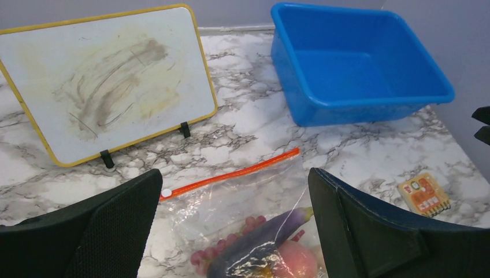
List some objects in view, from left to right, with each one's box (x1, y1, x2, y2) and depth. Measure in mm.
whiteboard with yellow frame: [0, 5, 217, 167], 398 mm
clear plastic zip bag: [161, 149, 326, 278], 456 mm
red grape bunch: [190, 215, 266, 276], 401 mm
purple eggplant: [206, 207, 313, 278], 351 mm
blue plastic bin: [272, 3, 454, 126], 709 mm

